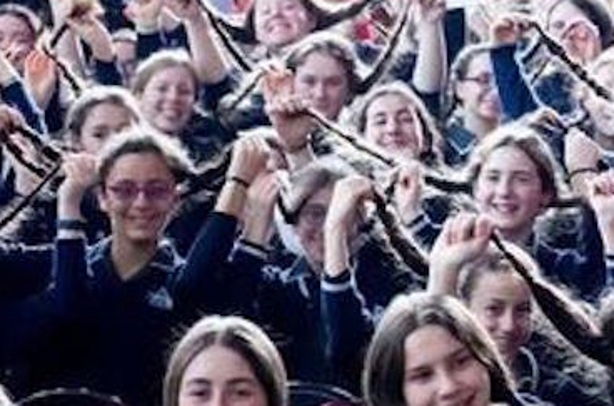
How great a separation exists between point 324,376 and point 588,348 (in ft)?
2.21

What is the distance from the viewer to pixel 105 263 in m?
4.47

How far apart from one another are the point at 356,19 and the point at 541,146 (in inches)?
94.6

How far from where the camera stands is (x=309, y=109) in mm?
5319

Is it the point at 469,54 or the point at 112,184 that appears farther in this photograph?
the point at 469,54

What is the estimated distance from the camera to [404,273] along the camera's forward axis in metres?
4.58

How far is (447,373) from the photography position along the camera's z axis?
328cm

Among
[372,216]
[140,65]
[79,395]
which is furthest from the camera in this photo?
[140,65]

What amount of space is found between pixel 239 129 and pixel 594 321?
2.04 meters

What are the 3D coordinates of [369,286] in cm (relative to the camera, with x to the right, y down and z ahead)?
(12, 16, 462)

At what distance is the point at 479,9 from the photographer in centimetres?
648

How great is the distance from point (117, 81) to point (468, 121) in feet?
3.53

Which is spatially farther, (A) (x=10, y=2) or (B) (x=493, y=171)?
(A) (x=10, y=2)

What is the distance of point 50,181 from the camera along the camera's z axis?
501cm

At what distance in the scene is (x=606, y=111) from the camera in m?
5.83

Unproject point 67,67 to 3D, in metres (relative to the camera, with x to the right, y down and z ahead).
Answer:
(-0.65, -0.37, 6.48)

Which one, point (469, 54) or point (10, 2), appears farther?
point (10, 2)

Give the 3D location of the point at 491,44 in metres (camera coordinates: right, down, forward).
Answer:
(0.45, -0.39, 5.80)

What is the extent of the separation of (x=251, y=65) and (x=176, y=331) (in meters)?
1.94

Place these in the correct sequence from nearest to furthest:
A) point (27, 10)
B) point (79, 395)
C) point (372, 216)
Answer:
point (79, 395) < point (372, 216) < point (27, 10)

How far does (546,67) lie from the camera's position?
632cm

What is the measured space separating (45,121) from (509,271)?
2506mm

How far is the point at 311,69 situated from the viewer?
574 cm
